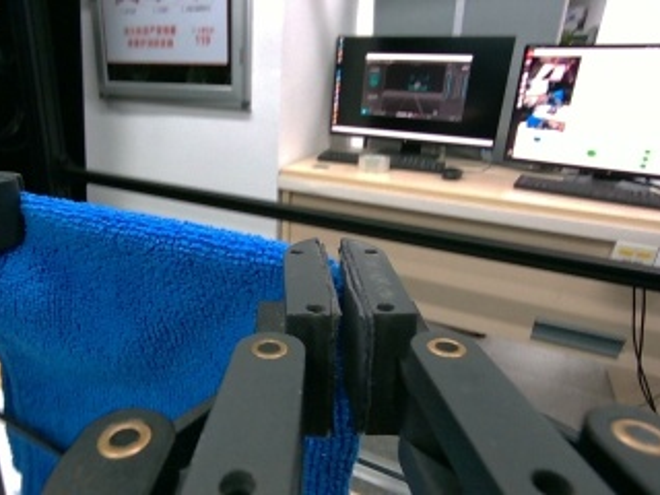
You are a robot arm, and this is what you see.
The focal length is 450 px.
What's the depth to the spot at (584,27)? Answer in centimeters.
Somewhere near 302.4 cm.
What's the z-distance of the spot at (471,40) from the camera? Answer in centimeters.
Roughly 151.0 cm.
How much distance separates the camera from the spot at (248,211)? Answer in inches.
Roughly 45.7 in from the viewpoint.
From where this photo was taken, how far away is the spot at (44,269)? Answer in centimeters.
That's 15.3 cm.
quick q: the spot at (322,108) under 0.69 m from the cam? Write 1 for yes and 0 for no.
0
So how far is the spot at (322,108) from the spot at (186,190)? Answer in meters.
Somewhere around 0.684 m.
